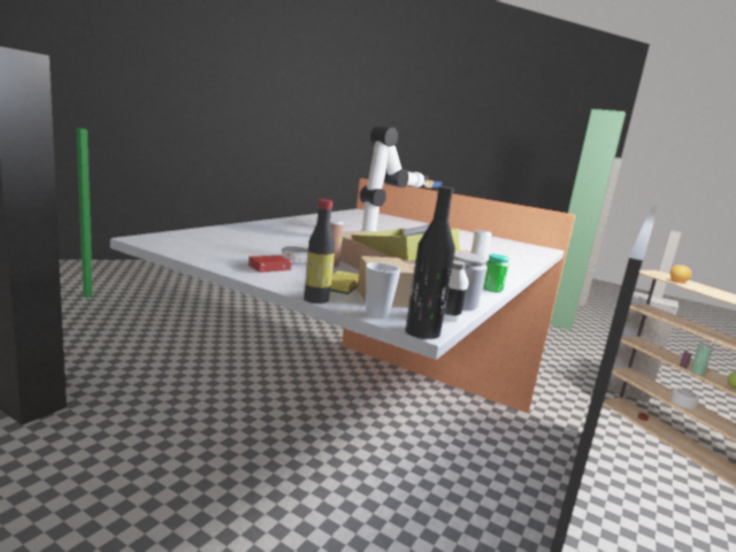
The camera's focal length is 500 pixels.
<question>Give me the direct distance from the sponge at pixel <344, 282> to the jar at pixel <496, 273>. Tell me briefly.</question>
<answer>About 44 cm.</answer>
<question>How much distance separates the camera from the jar at pixel <496, 273>? Tell me briefly.</question>
<answer>The camera is 137 cm from the jar at pixel <496, 273>.</answer>
<question>Is it the point at <184, 337> or the point at <457, 271> that's closer to the camera? Tell me briefly.</question>
<answer>Pretty sure it's the point at <457, 271>.</answer>
